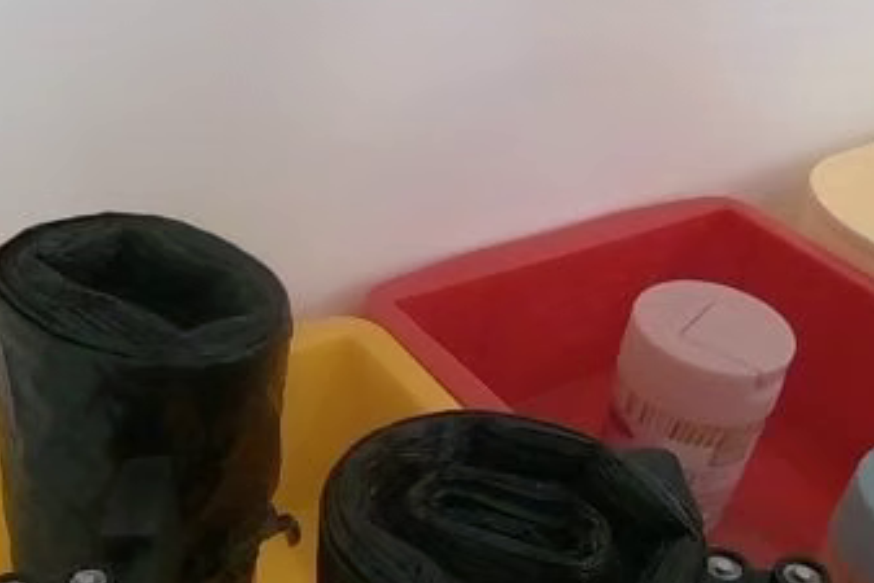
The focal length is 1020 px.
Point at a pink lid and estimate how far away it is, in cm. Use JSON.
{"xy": [709, 351], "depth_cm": 31.3}
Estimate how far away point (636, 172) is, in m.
0.396
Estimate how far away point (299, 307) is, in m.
0.333
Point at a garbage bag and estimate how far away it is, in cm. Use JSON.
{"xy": [512, 563], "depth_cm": 14.0}
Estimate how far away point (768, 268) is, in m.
0.411
